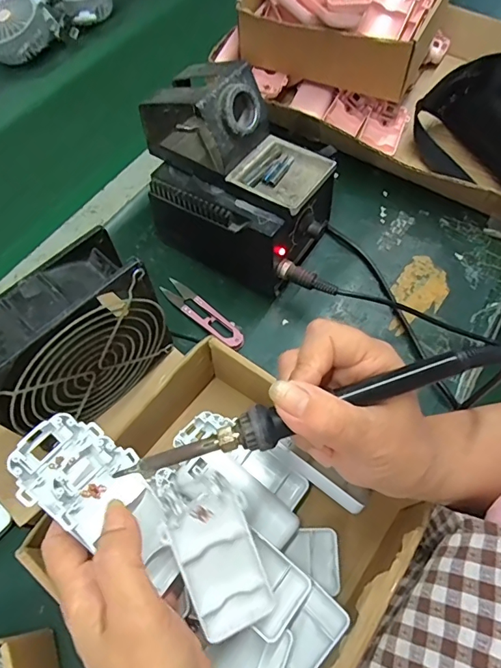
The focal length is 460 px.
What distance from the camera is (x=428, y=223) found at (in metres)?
0.508

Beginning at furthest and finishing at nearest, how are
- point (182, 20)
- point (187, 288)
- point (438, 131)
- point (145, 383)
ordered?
1. point (182, 20)
2. point (438, 131)
3. point (187, 288)
4. point (145, 383)

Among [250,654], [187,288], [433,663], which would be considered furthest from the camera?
[187,288]

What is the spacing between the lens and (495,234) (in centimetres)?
49.7

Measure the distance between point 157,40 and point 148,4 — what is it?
0.064 meters

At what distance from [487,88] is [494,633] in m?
0.503

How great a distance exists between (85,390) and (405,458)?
0.667 ft

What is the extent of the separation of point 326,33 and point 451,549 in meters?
0.503

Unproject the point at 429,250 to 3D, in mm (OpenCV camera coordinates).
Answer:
(191, -89, 489)

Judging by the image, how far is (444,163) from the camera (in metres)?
0.529

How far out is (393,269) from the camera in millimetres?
476

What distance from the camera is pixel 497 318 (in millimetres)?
454

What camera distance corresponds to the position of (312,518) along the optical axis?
35.9 centimetres

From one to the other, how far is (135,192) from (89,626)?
427 millimetres

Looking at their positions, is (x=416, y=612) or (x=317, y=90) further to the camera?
(x=317, y=90)

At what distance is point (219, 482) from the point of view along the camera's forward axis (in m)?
0.272

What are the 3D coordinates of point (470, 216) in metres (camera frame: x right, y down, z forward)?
(0.247, -0.132, 0.514)

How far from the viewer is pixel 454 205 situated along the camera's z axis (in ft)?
1.705

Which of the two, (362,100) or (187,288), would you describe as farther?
(362,100)

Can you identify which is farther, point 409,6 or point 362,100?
point 362,100

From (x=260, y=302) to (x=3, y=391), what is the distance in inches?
10.24

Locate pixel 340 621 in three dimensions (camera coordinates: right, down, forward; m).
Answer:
(0.060, 0.191, 0.305)

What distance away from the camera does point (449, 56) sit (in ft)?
2.155
